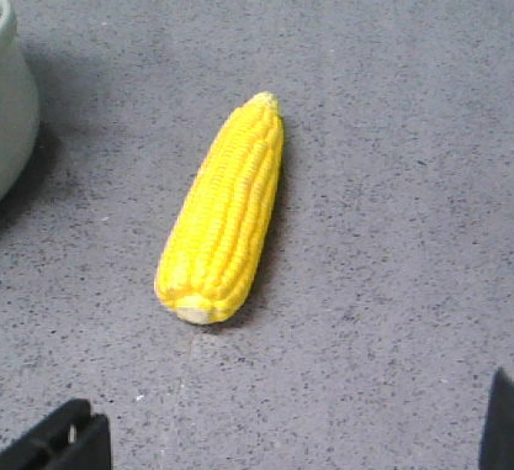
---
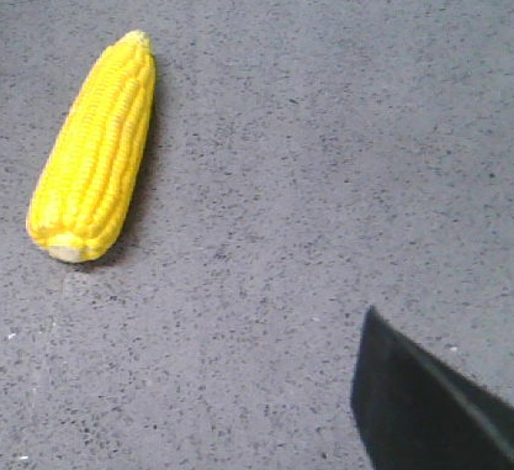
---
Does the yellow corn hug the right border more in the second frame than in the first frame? no
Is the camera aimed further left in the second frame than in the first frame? no
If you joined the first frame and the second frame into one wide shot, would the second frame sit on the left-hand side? no
